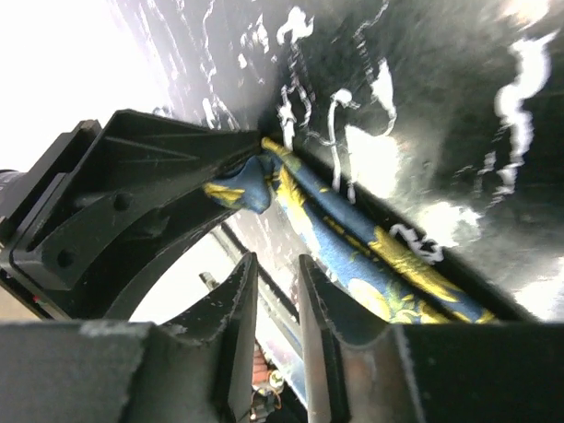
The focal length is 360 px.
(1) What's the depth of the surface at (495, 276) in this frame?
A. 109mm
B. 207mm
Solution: A
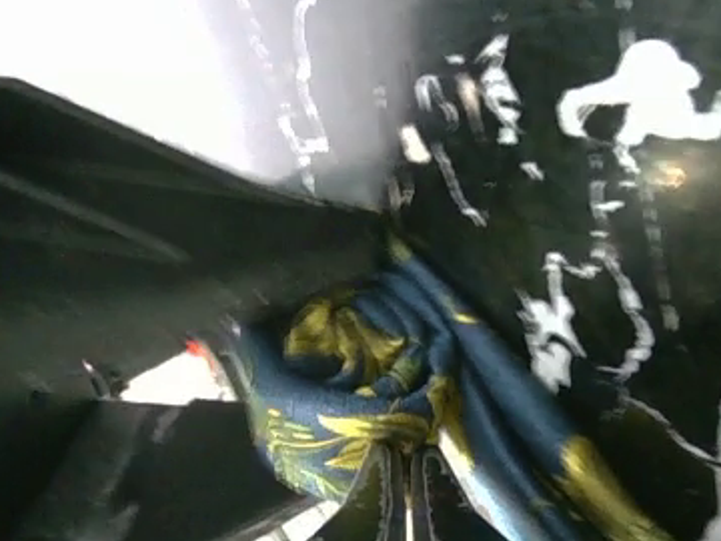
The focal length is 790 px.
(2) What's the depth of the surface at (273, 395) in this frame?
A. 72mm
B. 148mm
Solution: B
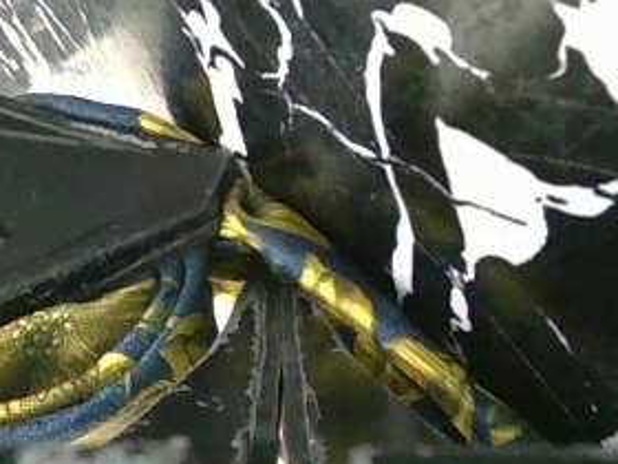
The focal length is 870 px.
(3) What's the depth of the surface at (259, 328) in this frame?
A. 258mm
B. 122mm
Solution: B
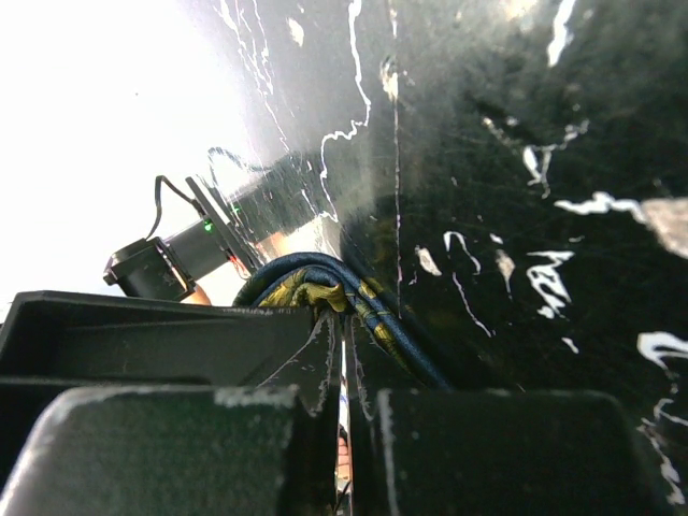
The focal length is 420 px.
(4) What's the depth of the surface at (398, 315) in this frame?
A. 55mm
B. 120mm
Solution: B
